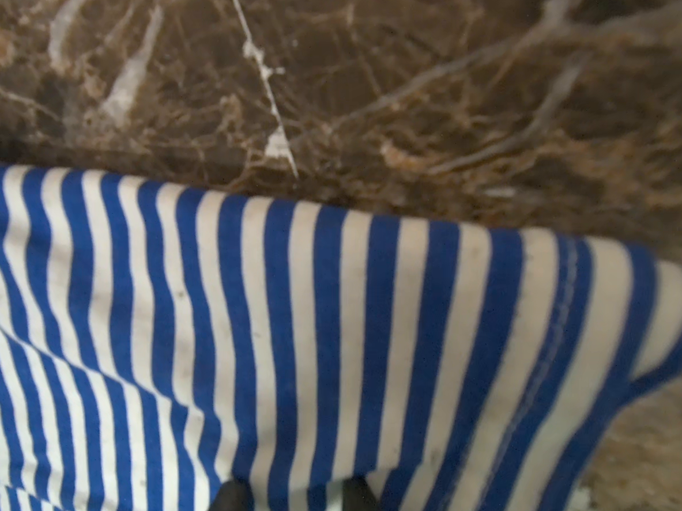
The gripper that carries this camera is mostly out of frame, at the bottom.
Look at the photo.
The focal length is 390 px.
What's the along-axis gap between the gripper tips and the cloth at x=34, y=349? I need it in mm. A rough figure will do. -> 23 millimetres
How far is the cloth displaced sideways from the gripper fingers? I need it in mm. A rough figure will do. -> Left: 71 millimetres
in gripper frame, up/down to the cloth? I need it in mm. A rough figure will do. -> Up: 25 millimetres
